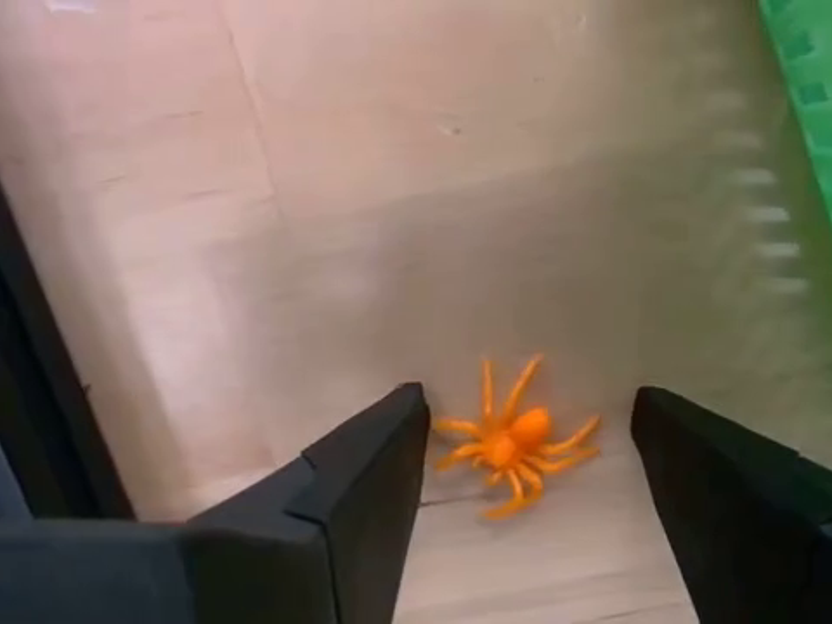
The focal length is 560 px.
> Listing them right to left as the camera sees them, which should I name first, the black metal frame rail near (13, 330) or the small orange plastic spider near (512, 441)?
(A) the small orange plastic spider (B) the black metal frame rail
A
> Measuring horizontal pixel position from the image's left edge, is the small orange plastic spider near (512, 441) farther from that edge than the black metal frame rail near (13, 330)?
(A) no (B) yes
B
